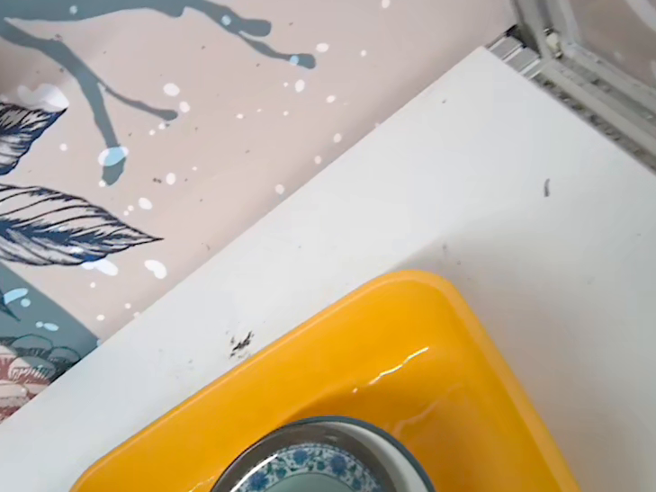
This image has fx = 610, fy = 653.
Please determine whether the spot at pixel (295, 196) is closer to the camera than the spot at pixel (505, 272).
no
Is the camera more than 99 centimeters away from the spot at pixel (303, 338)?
no
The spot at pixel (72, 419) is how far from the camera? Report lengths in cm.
62.4 centimeters
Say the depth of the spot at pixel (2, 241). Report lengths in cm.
60.6 centimeters
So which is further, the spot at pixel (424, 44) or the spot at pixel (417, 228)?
the spot at pixel (424, 44)
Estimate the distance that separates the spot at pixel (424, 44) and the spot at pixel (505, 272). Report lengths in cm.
26.9 centimeters
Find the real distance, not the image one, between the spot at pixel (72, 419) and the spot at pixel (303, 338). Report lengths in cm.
34.9 centimeters
